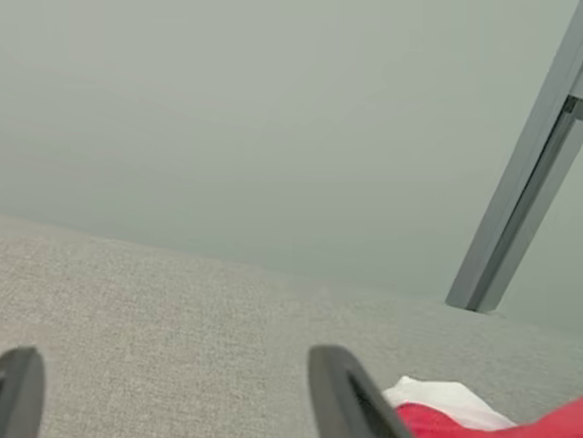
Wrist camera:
Q: Can you tell how far the spot at pixel (559, 249) is from the camera?
A: 0.780 meters or so.
Q: So how far away from us is the spot at pixel (447, 362) in this picture?
A: Close to 0.384 meters.
Q: What's the z-distance of the spot at pixel (186, 389) from the camera?
A: I'd estimate 0.288 meters.
Q: Quick check: how far is the spot at pixel (570, 150) from the spot at pixel (186, 389)?
A: The distance is about 0.574 meters.
